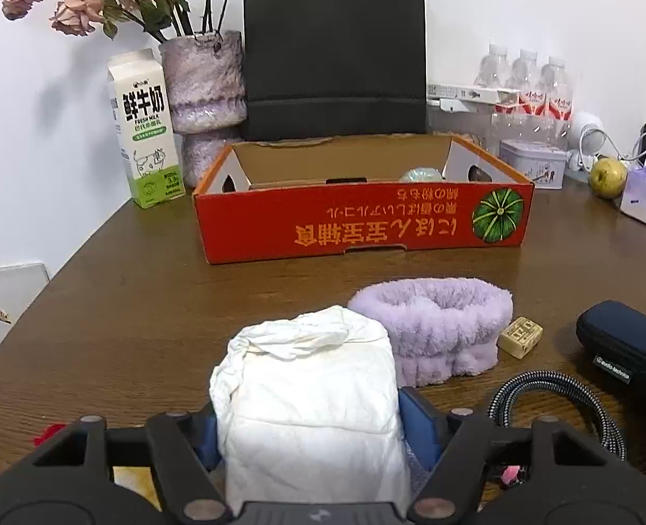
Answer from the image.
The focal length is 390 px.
- The tabletop at pixel column 155, row 306 to the red cardboard box at pixel column 365, row 221, how far?
- 20.0 centimeters
- Give me the range from the camera to the lilac fluffy headband at pixel column 434, row 332.
- 19.7 centimeters
- How far back from the lens is the tabletop at pixel column 155, row 306?
- 31.5 centimeters
- For the point at column 167, row 43 and the red cardboard box at pixel column 365, row 221, whose distance to the camera is larger?
- the point at column 167, row 43
- Could you figure out which of the point at column 502, row 353 and the point at column 296, row 73 is farther away?
- the point at column 296, row 73
- Compute the depth of the point at column 444, row 360 in camera coordinates.
- 21.3 centimeters
- Is the camera closer to the point at column 138, row 240 than to the point at column 81, row 277?
- no
- Tell me the distance from the camera to the point at column 529, row 23.
- 54.0 centimeters
